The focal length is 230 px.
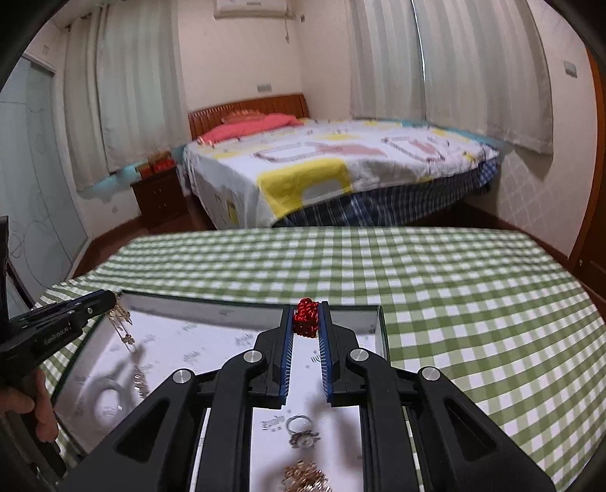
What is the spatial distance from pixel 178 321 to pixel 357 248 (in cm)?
27.3

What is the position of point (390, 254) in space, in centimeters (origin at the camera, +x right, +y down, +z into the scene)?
(12.4, 0.1, 33.0)

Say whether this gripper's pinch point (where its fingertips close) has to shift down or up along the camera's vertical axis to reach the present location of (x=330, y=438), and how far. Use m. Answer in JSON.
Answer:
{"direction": "down", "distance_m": 0.097}

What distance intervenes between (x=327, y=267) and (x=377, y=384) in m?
0.26

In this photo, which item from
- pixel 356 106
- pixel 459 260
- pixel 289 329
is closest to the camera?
pixel 289 329

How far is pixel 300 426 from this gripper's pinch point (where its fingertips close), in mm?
94

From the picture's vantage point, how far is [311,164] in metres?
0.49

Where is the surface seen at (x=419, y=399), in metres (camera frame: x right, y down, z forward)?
(0.035, 0.045, 0.055)

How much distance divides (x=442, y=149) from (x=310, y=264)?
36.23 inches

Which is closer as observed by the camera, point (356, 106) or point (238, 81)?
point (356, 106)

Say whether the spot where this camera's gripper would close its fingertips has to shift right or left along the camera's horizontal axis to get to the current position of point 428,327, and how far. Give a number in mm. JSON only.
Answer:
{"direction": "right", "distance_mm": 120}

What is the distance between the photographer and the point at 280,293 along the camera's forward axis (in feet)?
0.91

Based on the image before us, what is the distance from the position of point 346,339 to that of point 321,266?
23.9 centimetres

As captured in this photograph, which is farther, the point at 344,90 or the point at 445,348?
the point at 344,90

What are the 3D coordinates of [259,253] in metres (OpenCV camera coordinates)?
(-0.077, -0.002, 0.376)

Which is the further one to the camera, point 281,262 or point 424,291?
point 281,262

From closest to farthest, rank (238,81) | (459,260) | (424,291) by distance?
(424,291) → (459,260) → (238,81)

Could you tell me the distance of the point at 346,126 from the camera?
1422mm

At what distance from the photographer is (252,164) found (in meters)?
0.56

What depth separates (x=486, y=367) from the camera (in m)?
0.14

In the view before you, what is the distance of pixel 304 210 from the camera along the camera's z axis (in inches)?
19.19

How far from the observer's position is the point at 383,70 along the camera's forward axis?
1.28 m

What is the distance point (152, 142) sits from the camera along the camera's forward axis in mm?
1684

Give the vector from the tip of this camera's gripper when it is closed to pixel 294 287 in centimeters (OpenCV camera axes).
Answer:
(-1.6, 0.4, 15.7)

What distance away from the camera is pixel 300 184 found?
1.550 feet

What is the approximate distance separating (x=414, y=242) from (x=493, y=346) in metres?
0.22

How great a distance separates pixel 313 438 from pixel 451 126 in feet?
5.49
